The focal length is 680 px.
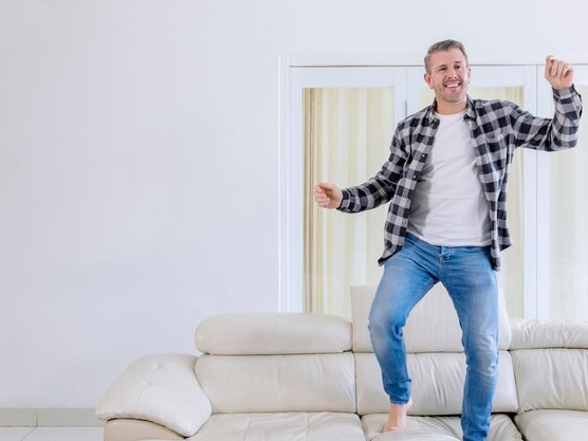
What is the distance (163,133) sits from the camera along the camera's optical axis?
353cm

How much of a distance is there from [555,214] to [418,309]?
1258mm

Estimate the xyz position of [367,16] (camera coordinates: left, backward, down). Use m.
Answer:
(-0.38, -3.49, -1.05)

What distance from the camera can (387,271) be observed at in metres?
2.48

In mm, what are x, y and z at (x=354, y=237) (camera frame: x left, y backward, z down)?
(-327, -3657, 91)

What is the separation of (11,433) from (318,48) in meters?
2.51

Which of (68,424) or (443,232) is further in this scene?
(68,424)

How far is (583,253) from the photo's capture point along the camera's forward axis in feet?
11.8

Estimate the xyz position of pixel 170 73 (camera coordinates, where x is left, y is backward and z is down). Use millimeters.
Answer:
(639, -3530, -762)

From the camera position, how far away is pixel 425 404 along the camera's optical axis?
2655mm

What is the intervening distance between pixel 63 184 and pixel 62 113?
37 cm

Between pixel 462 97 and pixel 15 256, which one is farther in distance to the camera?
pixel 15 256

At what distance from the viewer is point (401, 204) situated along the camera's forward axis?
248 centimetres

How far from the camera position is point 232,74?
11.6ft

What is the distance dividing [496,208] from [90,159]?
2.13m

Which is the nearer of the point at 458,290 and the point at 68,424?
the point at 458,290

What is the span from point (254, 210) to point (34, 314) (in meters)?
1.28

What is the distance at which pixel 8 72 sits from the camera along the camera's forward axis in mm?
3564

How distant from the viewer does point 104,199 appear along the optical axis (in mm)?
3557

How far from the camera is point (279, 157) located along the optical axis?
354cm

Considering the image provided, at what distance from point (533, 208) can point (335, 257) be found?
3.50ft
